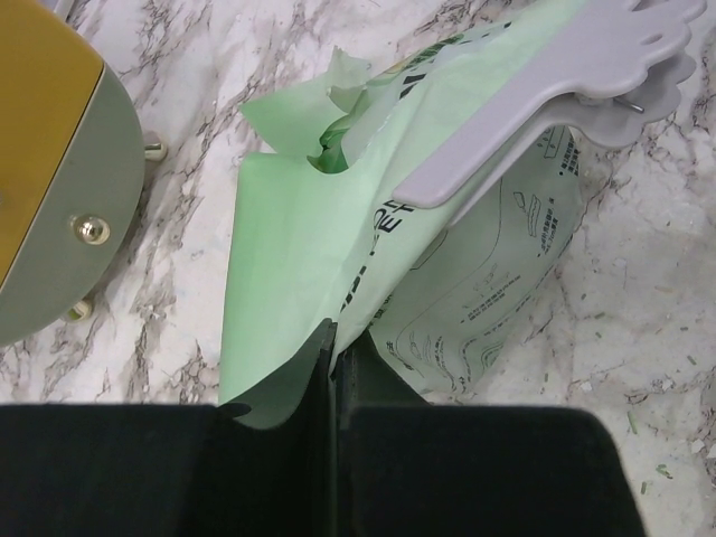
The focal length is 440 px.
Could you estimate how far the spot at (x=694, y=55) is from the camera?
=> Approximately 28.7 centimetres.
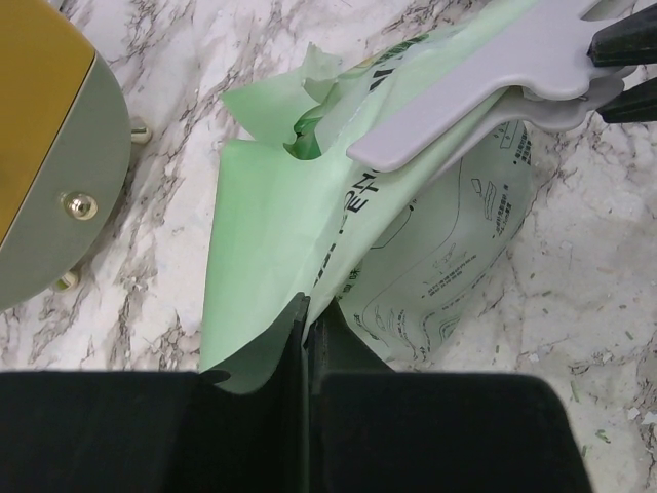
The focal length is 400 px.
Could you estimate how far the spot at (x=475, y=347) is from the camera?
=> Approximately 29.0 centimetres.
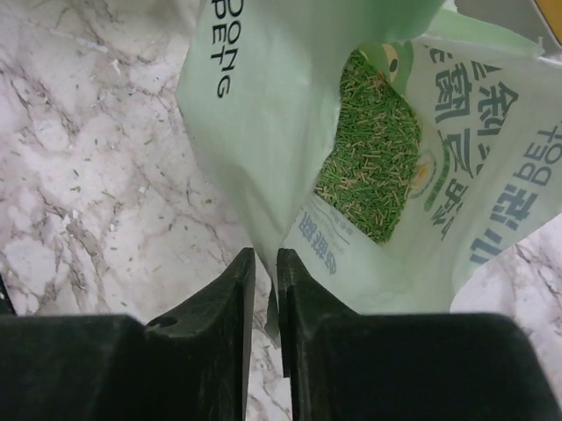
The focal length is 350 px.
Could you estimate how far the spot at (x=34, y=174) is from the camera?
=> Approximately 33.3 centimetres.
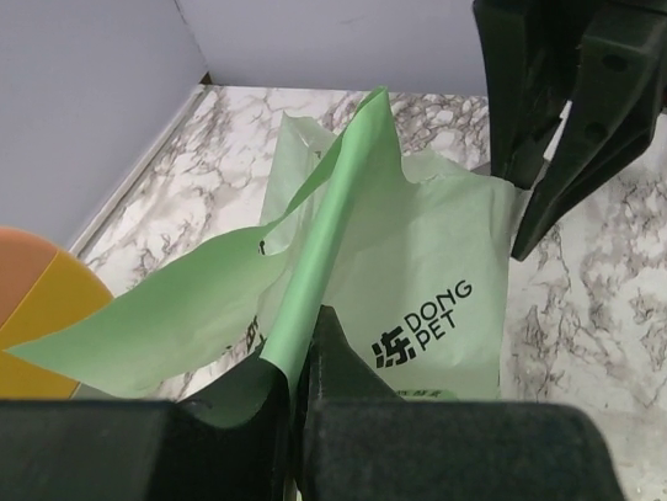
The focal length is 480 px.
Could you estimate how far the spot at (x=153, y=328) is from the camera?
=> Approximately 18.0 centimetres.
